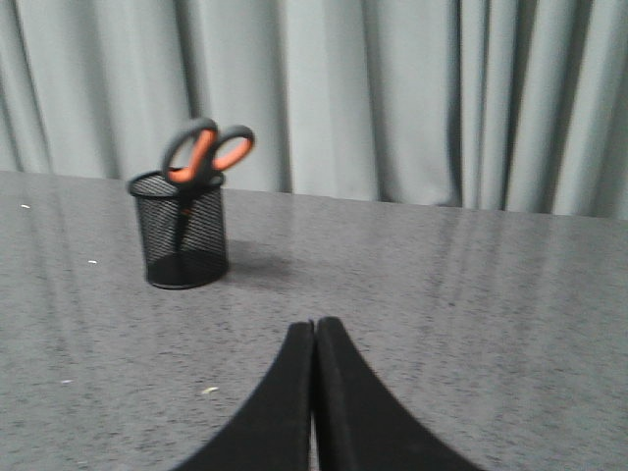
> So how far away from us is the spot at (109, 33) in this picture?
~733 mm
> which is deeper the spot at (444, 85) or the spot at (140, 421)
the spot at (444, 85)
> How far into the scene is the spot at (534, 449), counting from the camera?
~281 mm
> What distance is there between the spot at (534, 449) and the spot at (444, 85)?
~458 mm
